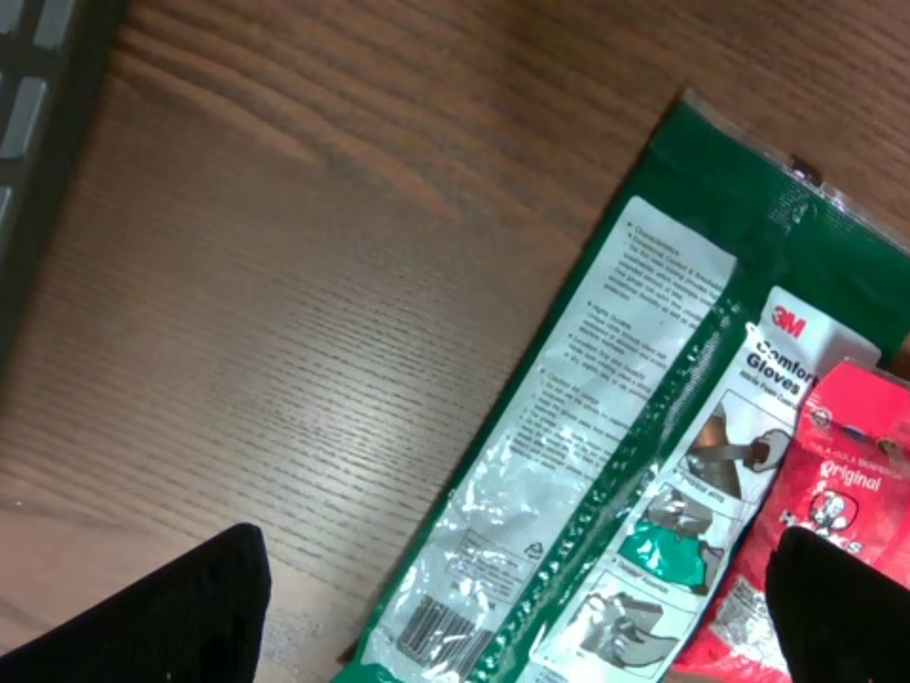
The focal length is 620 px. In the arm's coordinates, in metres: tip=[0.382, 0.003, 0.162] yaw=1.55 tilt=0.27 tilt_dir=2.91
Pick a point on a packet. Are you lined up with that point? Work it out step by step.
Packet: pixel (740, 285)
Where the gripper would land: (488, 344)
Offset right in the picture ≈ 0.101 m
Offset up in the picture ≈ 0.027 m
Picture right, in the arm's axes = (cos(yaw), sin(yaw)) = (cos(1.55), sin(1.55)) = (0.021, 1.000)
Picture up, in the arm's axes = (-sin(yaw), cos(yaw)) = (-1.000, 0.021)
Move = offset right × picture right + offset up × picture up = 0.101 × (0.021, 1.000) + 0.027 × (-1.000, 0.021) = (-0.025, 0.102) m
Target = tip + move = (0.382, 0.003) + (-0.025, 0.102) = (0.357, 0.105) m
Distance to move = √((-0.025)² + 0.102²) = 0.105 m
Lined up (within 0.02 m)? 0.105 ≥ 0.02, so no
